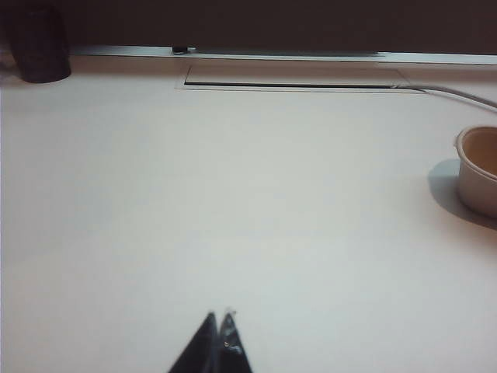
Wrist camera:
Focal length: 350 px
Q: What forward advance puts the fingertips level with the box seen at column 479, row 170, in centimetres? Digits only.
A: 19.7
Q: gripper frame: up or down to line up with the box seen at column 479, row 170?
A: down
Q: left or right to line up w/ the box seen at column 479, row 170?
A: right
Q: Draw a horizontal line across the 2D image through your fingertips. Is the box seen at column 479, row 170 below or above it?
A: above
